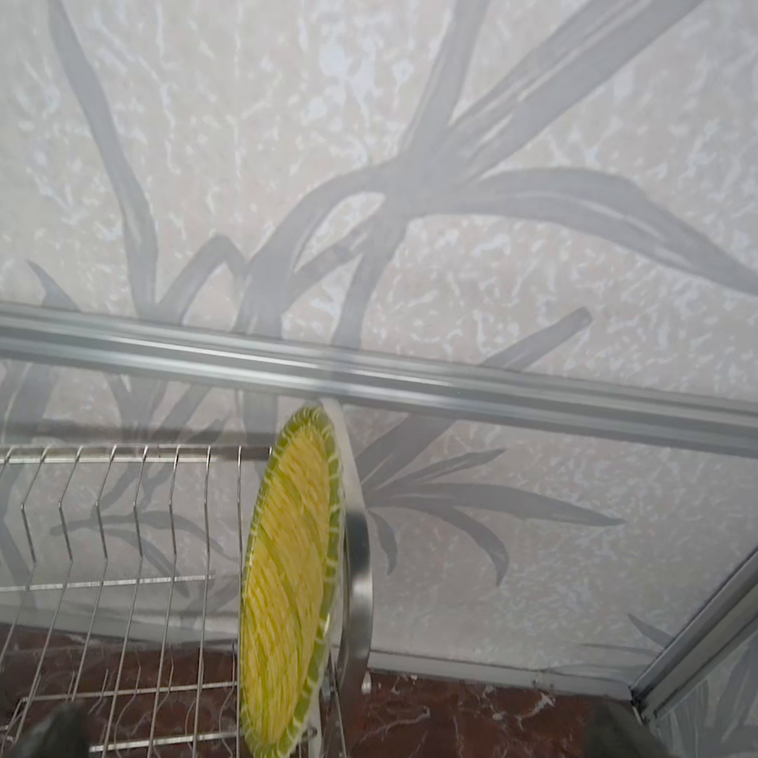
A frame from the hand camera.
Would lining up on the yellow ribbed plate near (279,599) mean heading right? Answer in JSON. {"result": false}
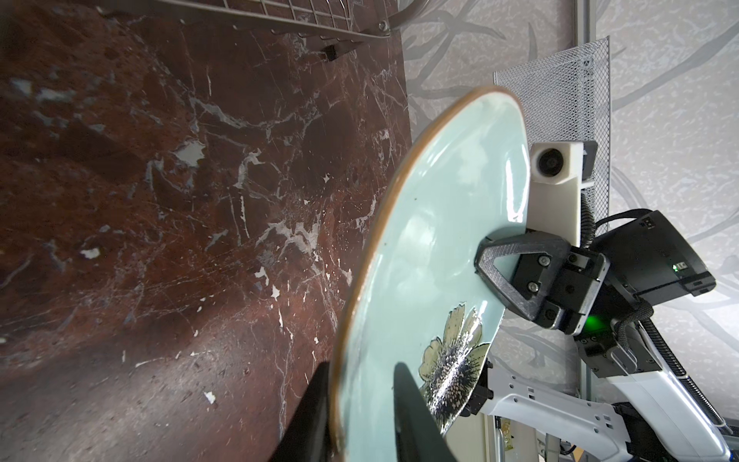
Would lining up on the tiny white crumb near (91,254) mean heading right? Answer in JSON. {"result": false}
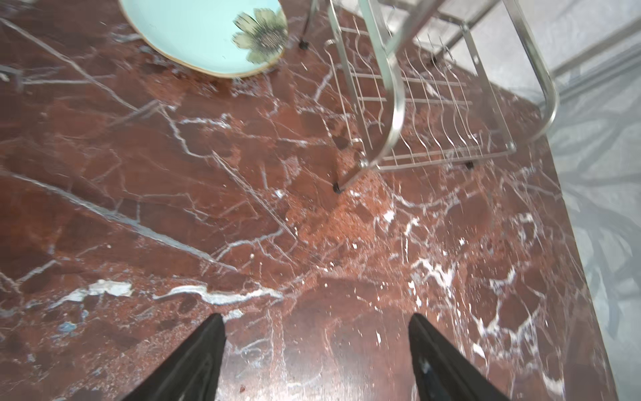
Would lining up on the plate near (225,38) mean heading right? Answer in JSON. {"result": false}
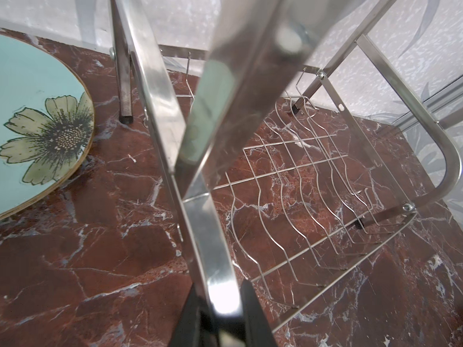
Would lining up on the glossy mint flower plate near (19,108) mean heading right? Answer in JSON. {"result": false}
